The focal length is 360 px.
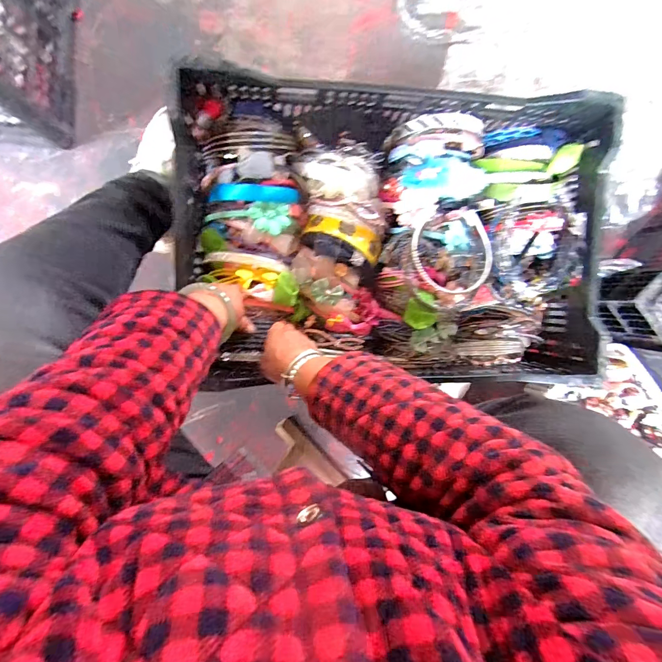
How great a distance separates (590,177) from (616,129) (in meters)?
0.063

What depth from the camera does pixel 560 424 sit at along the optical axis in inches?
12.67

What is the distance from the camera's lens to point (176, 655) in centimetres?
12.0

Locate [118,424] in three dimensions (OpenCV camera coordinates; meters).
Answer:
(-0.138, 0.061, 0.232)

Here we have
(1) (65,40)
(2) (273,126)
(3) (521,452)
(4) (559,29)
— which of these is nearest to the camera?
(3) (521,452)

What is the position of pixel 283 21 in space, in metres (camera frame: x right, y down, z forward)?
(-0.085, -0.551, 0.639)

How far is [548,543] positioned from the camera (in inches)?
7.64

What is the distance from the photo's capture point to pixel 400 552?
7.30 inches

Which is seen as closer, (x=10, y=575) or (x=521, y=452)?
(x=10, y=575)

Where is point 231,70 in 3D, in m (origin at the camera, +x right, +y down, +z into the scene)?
(-0.122, -0.318, 0.439)

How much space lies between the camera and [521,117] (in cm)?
52.9

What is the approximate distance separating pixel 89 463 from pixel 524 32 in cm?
92.0

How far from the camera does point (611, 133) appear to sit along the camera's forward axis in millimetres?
498

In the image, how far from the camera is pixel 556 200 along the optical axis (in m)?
0.547

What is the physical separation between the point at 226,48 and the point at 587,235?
2.270ft

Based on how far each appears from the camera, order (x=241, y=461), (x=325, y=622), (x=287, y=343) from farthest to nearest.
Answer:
(x=287, y=343), (x=241, y=461), (x=325, y=622)

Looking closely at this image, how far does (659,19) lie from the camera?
654 millimetres

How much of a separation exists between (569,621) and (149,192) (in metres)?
0.626

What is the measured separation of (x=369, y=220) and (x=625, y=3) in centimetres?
67.7

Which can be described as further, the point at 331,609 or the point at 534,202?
the point at 534,202

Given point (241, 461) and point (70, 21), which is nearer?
point (241, 461)

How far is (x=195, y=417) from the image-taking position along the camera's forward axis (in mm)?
680

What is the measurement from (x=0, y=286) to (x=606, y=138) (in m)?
0.723
